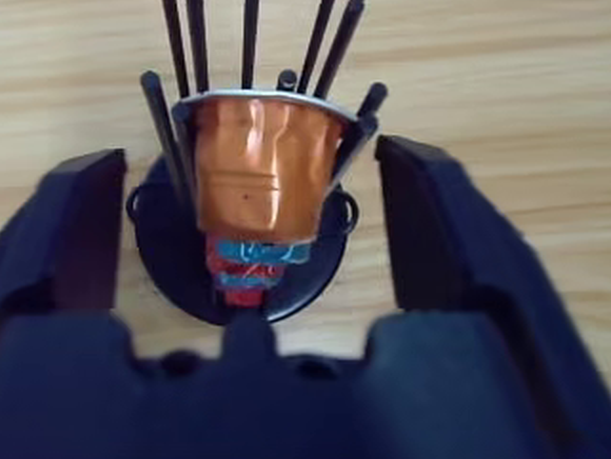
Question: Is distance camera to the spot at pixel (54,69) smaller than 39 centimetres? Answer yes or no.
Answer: Yes.

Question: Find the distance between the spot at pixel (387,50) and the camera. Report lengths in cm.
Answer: 33.0 centimetres, roughly.

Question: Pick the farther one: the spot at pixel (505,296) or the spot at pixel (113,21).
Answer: The spot at pixel (113,21) is more distant.

